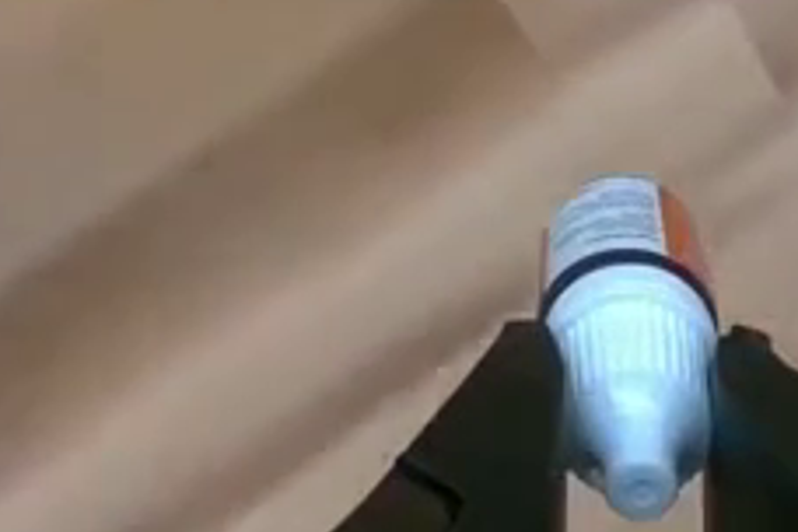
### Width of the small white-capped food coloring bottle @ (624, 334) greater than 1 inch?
no

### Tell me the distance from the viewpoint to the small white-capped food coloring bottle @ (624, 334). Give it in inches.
3.9 inches

